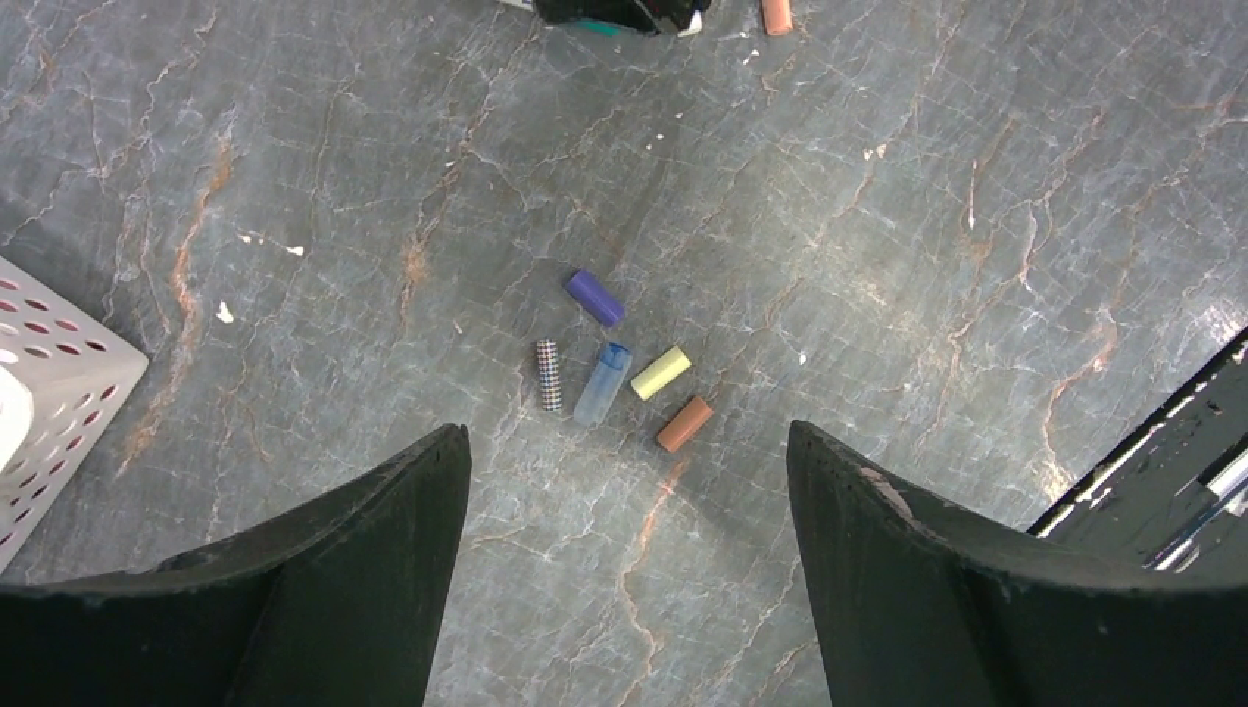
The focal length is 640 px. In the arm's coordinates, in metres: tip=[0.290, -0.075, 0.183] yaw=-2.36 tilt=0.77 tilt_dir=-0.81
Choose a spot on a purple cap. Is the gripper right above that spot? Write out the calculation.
Purple cap: at (583, 286)
Spot straight below the gripper: (621, 356)
Offset right in the image ~ -0.019 m
Offset up in the image ~ 0.034 m
Image right, in the arm's axes = (cos(yaw), sin(yaw)) = (cos(-2.36), sin(-2.36)) = (-0.710, -0.704)
Image up, in the arm's axes = (-sin(yaw), cos(yaw)) = (0.704, -0.710)
Move = offset right * image right + offset up * image up = -0.019 * (-0.710, -0.704) + 0.034 * (0.704, -0.710) = (0.037, -0.011) m
New position = tip + move = (0.290, -0.075) + (0.037, -0.011) = (0.327, -0.086) m
Length of the move = sqrt(0.037**2 + (-0.011)**2) = 0.039 m
Lined up (within 0.02 m)? 0.039 >= 0.02, so no
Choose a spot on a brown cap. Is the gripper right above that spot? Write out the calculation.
Brown cap: at (686, 423)
Spot straight below the gripper: (621, 356)
Offset right in the image ~ 0.032 m
Offset up in the image ~ -0.035 m
Image right, in the arm's axes = (cos(yaw), sin(yaw)) = (cos(-2.36), sin(-2.36)) = (-0.710, -0.704)
Image up, in the arm's axes = (-sin(yaw), cos(yaw)) = (0.704, -0.710)
Move = offset right * image right + offset up * image up = 0.032 * (-0.710, -0.704) + (-0.035) * (0.704, -0.710) = (-0.047, 0.002) m
New position = tip + move = (0.290, -0.075) + (-0.047, 0.002) = (0.243, -0.073) m
Length of the move = sqrt((-0.047)**2 + 0.002**2) = 0.047 m
Lined up (within 0.02 m)? 0.047 >= 0.02, so no
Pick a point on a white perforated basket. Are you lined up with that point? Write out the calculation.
White perforated basket: at (71, 368)
Spot straight below the gripper: (621, 356)
Offset right in the image ~ -0.228 m
Offset up in the image ~ 0.001 m
Image right, in the arm's axes = (cos(yaw), sin(yaw)) = (cos(-2.36), sin(-2.36)) = (-0.710, -0.704)
Image up, in the arm's axes = (-sin(yaw), cos(yaw)) = (0.704, -0.710)
Move = offset right * image right + offset up * image up = -0.228 * (-0.710, -0.704) + 0.001 * (0.704, -0.710) = (0.163, 0.160) m
New position = tip + move = (0.290, -0.075) + (0.163, 0.160) = (0.453, 0.085) m
Length of the move = sqrt(0.163**2 + 0.160**2) = 0.228 m
Lined up (within 0.02 m)? 0.228 >= 0.02, so no
